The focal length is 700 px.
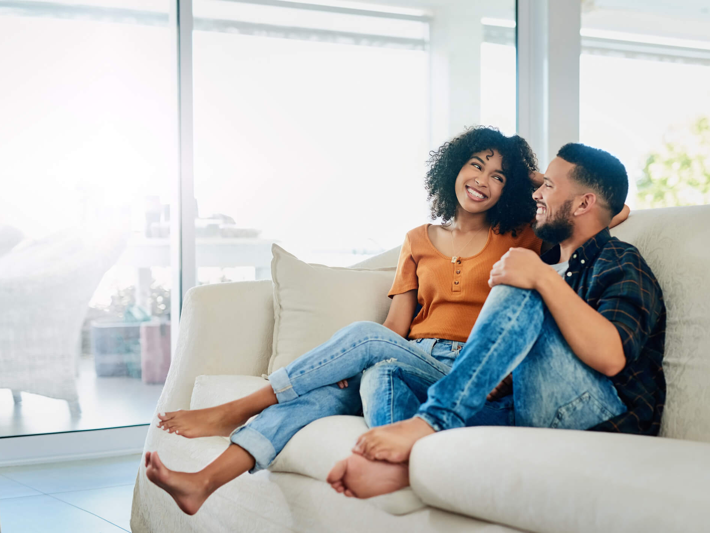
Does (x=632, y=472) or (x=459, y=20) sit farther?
(x=459, y=20)

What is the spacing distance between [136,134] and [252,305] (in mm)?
1297

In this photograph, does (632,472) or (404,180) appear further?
(404,180)

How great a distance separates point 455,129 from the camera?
3486mm

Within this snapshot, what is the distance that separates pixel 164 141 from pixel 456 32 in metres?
1.54

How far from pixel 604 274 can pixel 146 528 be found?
133 centimetres

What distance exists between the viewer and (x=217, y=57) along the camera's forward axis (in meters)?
3.06

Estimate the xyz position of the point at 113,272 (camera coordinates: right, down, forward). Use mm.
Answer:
(-1027, 27, 2956)

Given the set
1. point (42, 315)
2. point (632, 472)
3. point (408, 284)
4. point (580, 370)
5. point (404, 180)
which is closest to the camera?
point (632, 472)

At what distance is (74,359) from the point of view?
2893 mm

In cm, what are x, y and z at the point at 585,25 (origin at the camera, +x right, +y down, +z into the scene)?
(119, -124, 362)

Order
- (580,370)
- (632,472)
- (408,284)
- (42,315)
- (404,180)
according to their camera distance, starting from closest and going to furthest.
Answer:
(632,472), (580,370), (408,284), (42,315), (404,180)

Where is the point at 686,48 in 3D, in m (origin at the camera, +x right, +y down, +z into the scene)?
(1.77, -1.16, 3.77)

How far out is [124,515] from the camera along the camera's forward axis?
2.09 meters

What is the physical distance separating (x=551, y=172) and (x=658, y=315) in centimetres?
45

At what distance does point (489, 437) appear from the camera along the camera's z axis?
1.13m

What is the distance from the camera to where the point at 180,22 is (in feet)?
9.76

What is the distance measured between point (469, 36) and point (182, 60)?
4.72ft

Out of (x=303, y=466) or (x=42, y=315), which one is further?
(x=42, y=315)

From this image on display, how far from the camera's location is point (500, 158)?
2091mm

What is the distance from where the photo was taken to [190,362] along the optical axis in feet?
6.55

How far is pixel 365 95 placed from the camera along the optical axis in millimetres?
3318

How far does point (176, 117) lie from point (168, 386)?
1438mm
